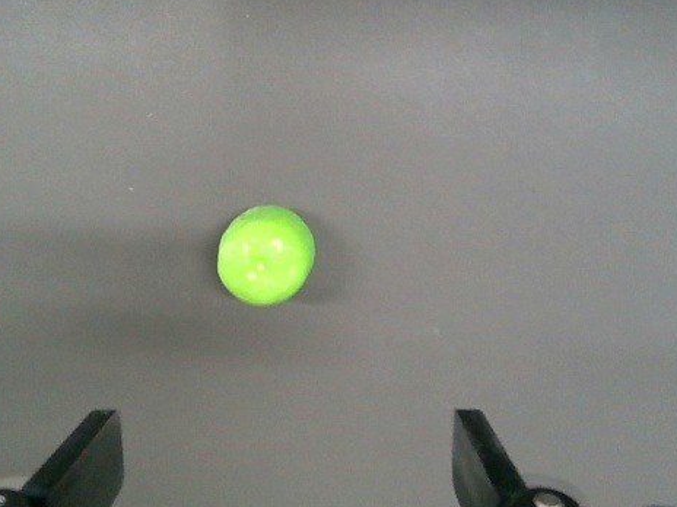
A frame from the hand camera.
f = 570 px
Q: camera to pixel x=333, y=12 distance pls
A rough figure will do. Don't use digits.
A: Seventeen inches
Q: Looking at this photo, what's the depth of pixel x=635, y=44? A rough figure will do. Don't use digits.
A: Eighteen inches
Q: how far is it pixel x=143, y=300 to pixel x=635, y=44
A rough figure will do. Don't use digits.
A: Eighteen inches
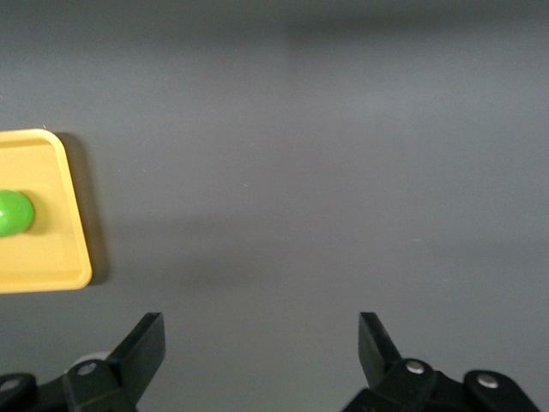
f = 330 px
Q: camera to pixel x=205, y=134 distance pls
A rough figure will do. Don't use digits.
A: Twenty inches
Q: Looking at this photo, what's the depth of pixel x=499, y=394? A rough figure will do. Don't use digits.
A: Four inches
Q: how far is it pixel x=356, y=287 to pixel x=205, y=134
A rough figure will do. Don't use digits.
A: Fourteen inches
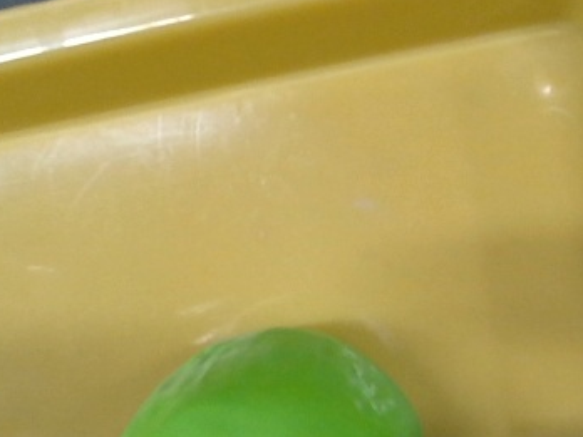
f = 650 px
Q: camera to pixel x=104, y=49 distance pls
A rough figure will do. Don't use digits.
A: Six inches
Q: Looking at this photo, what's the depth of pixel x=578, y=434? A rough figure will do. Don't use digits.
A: Seven inches
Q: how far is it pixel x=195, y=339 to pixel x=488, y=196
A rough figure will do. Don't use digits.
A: Four inches
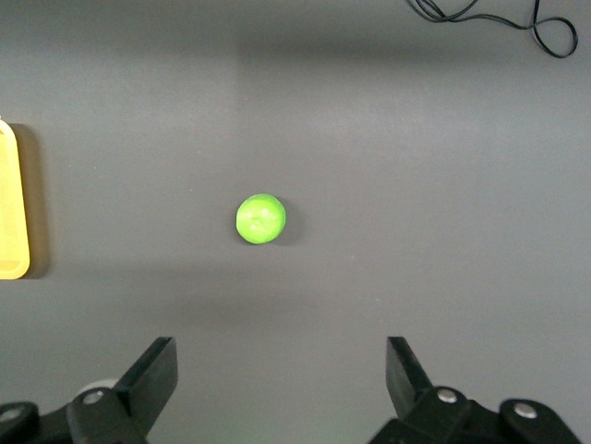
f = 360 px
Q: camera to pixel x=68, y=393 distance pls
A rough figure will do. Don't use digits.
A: Twenty-six inches
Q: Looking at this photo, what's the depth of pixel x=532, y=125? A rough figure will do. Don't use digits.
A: Twenty-two inches
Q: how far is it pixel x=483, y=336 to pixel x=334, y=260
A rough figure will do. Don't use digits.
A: Twelve inches
